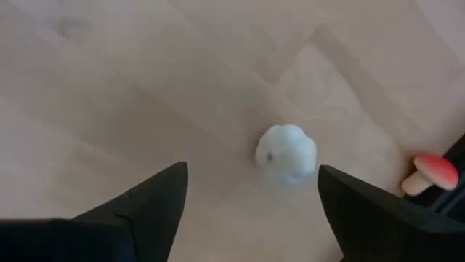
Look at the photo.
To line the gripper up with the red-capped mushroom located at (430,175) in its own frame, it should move 138mm right and 36mm down.
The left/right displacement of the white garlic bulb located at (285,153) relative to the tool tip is 23mm right.
